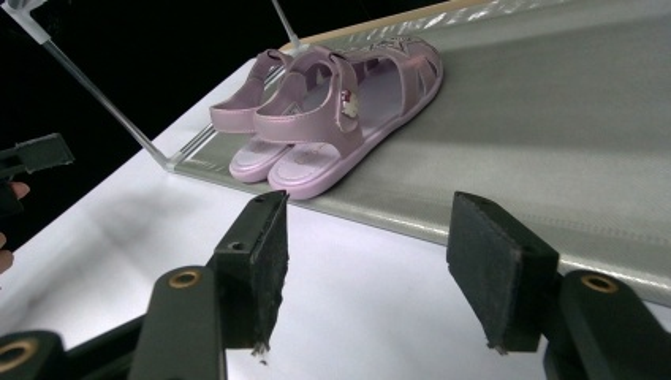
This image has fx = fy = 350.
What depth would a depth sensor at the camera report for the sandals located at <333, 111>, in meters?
0.199 metres
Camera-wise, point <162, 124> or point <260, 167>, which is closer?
point <260, 167>
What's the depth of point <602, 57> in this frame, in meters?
0.204 metres
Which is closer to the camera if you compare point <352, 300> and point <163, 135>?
point <352, 300>
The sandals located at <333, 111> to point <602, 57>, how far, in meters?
0.165 metres
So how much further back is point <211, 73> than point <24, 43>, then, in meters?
0.326 metres
